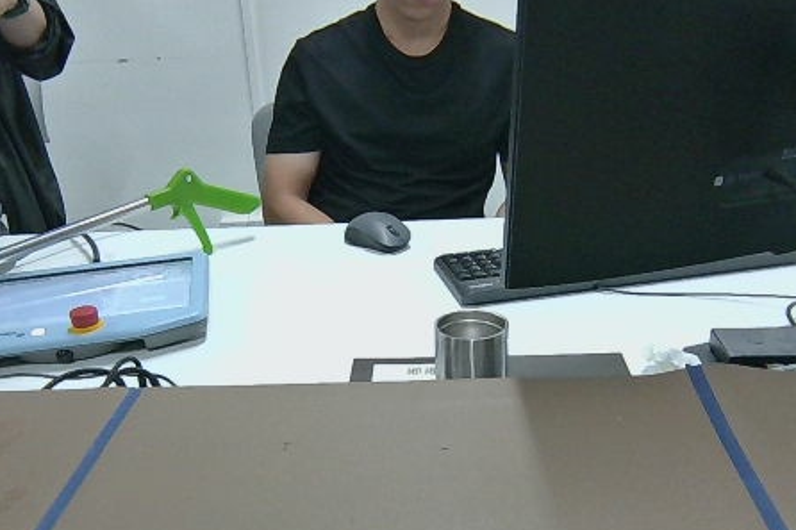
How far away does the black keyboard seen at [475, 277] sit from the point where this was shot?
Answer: 99.2 cm
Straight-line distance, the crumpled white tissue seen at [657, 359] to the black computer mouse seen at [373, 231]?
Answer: 50.8 cm
